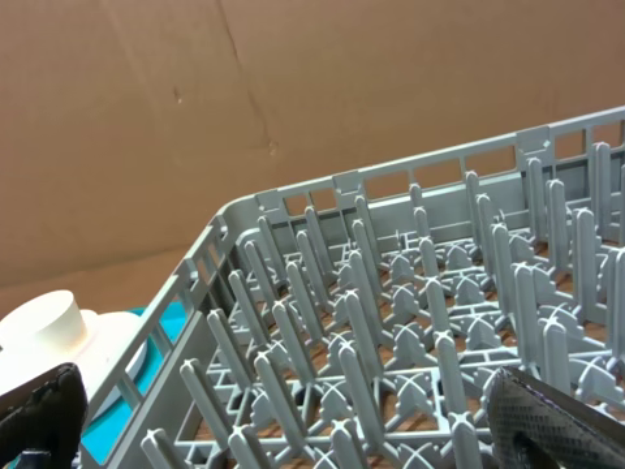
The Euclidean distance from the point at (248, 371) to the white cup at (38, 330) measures 19.8 centimeters.
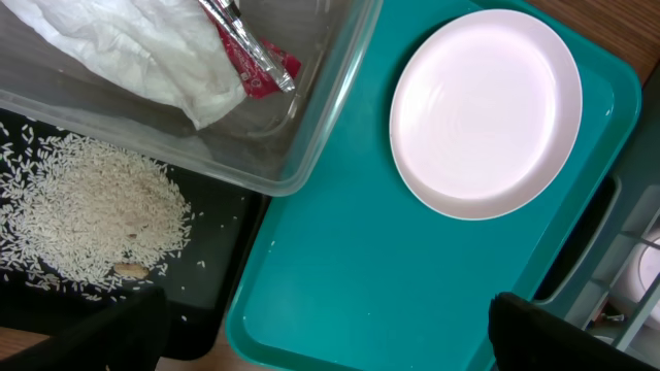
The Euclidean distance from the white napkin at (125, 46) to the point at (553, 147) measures 38.4 centimeters.
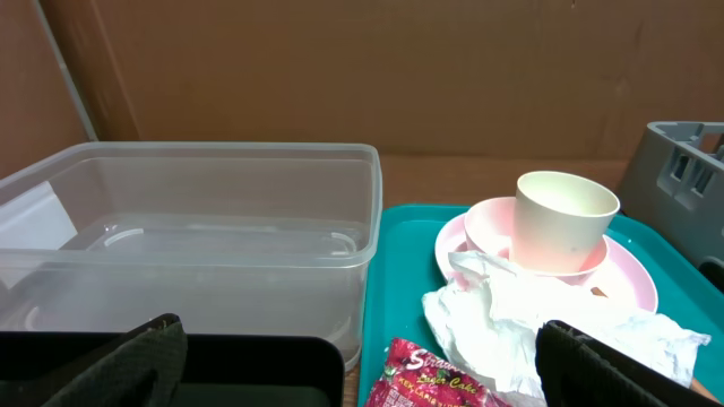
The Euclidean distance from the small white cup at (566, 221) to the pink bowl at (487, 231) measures 11.2 centimeters.
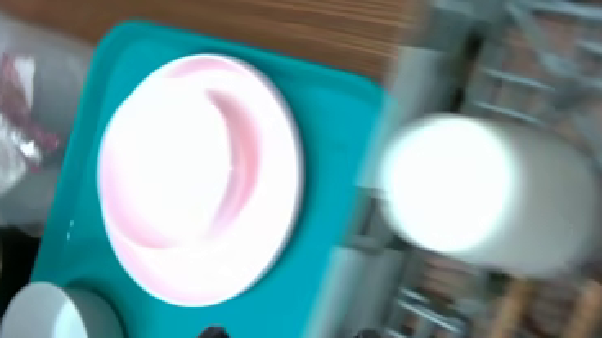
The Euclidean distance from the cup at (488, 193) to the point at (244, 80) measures 21.9 centimeters.
